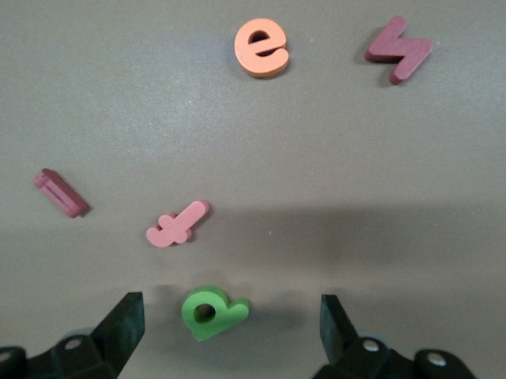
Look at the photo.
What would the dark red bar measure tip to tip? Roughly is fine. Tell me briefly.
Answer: Roughly 3 centimetres at its longest.
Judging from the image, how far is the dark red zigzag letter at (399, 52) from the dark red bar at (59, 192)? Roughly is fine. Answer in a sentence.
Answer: The distance is about 18 centimetres.
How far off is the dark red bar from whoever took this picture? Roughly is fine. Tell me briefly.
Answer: Close to 15 centimetres.
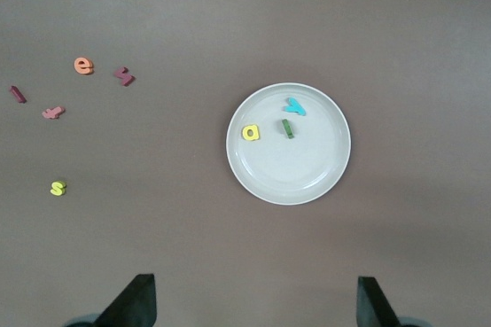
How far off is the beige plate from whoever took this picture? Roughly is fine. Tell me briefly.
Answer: Close to 58 centimetres.
